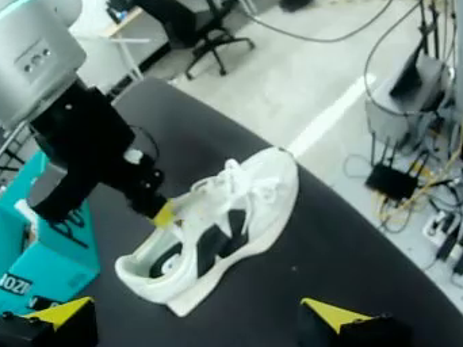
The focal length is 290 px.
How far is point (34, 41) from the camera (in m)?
0.158
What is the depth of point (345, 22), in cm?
178.9
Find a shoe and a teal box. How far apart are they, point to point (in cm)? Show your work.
Shoe: pixel (234, 213), depth ≈ 36.4 cm
Teal box: pixel (42, 275), depth ≈ 48.0 cm
Offset across the image ≈ 37.3 cm
Depth offset = 48.0 - 36.4 = 11.6 cm
Distance = √(offset across the image² + depth offset²) = √(37.3² + 11.6²) = 39.1 cm
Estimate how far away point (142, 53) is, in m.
2.982
